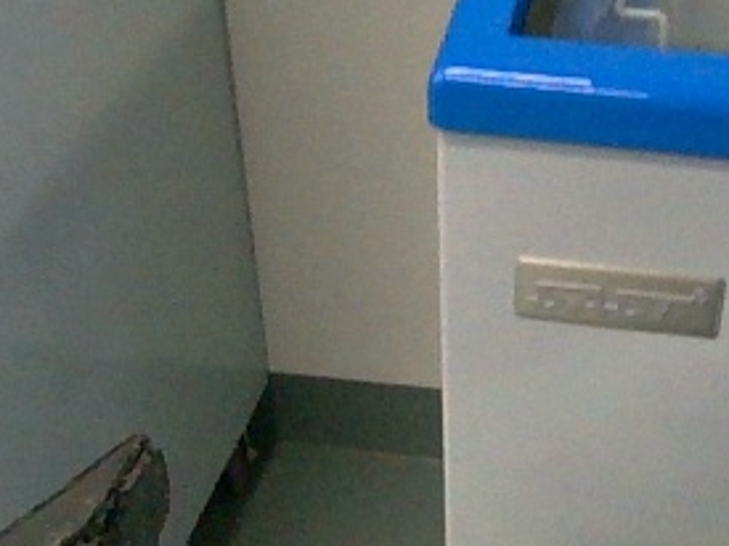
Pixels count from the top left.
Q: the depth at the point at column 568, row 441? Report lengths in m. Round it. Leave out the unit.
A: 0.40
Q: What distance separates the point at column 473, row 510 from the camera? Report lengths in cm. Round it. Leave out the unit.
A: 43
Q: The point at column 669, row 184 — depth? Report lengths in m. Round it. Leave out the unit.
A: 0.33
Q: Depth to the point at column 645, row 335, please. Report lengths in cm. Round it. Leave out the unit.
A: 36
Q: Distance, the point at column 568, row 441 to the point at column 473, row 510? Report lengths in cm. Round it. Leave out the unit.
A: 6
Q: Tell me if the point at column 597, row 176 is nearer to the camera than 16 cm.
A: no
